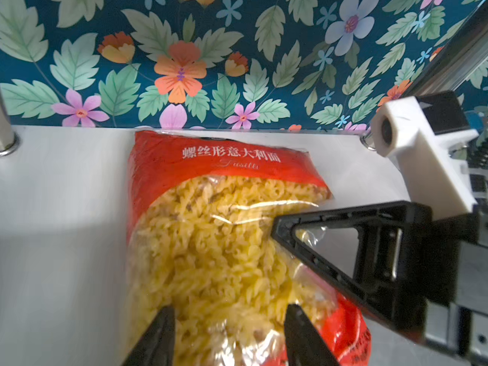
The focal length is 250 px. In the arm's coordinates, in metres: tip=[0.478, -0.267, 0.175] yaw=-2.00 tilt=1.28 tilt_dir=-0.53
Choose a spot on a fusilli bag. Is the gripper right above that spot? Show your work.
Fusilli bag: pixel (217, 227)
Spot straight below the gripper: (204, 349)
Error right in the picture ≈ 0.001 m
Error up in the picture ≈ 0.058 m
Picture right, in the arm's axes = (cos(yaw), sin(yaw)) = (cos(-2.00), sin(-2.00)) = (-0.416, -0.909)
Picture up, in the arm's axes = (-sin(yaw), cos(yaw)) = (0.909, -0.416)
Move = error right × picture right + error up × picture up = 0.001 × (-0.416, -0.909) + 0.058 × (0.909, -0.416) = (0.052, -0.025) m
Goal = tip + move = (0.478, -0.267) + (0.052, -0.025) = (0.530, -0.292) m
Distance to move = √(0.052² + (-0.025)²) = 0.058 m
Lined up (within 0.02 m)? 0.058 ≥ 0.02, so no
